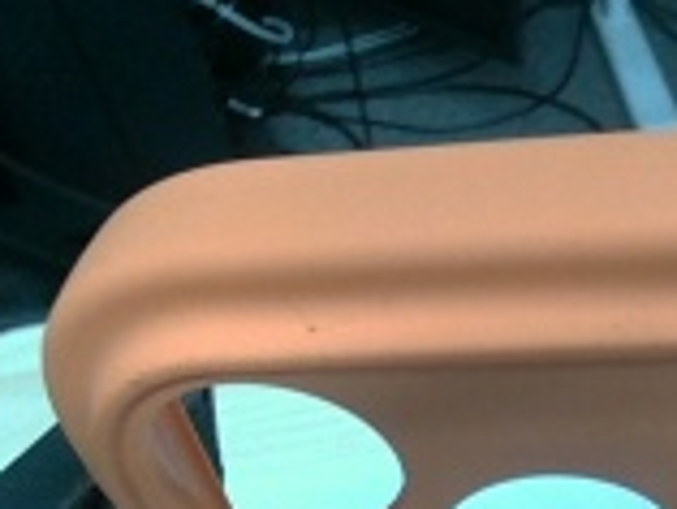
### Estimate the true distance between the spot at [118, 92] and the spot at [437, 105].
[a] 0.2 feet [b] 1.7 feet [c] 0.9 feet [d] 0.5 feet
[b]

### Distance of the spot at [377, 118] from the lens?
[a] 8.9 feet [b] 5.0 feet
[b]

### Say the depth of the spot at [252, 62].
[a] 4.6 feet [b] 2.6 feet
[a]

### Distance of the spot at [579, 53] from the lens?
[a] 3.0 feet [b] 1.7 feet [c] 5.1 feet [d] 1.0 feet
[c]

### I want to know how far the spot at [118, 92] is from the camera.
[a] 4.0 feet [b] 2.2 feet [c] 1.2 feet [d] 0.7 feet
[a]

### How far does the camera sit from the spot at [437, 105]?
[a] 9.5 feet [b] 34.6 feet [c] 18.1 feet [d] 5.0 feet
[d]

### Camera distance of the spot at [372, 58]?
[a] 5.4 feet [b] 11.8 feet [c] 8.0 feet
[a]

